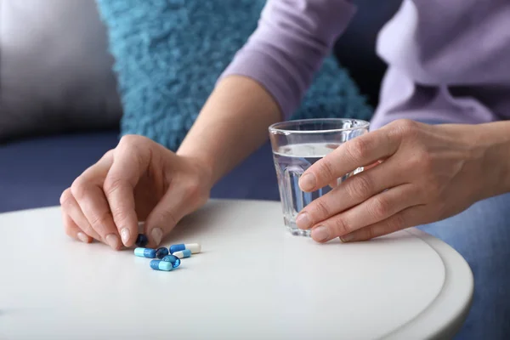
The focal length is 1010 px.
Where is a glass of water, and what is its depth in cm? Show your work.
Position in the image: (304, 155)
Edges: (283, 218), (327, 118)
Size in the image = √((327 − 283)² + (218 − 118)²) = 109 px
Physical size ≈ 8.2 cm
Depth = focal length × physical size / size in the image = 1010 × 8.2 / 109 = 76.0 cm
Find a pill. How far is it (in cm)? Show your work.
Position in the image: (184, 246)
Edges: (170, 248), (201, 247)
Size in the image = √((201 − 170)² + (248 − 247)²) = 31 px
Physical size ≈ 2.2 cm
Depth = focal length × physical size / size in the image = 1010 × 2.2 / 31 = 71.7 cm
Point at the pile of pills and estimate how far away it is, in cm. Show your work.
Position in the image: (165, 253)
Edges: (134, 252), (198, 252)
Size in the image = 198 − 134 = 64 px
Physical size ≈ 4.5 cm
Depth = focal length × physical size / size in the image = 1010 × 4.5 / 64 = 71.0 cm
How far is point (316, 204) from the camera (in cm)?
73.5
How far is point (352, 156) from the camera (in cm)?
71.1
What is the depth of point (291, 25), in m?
1.022
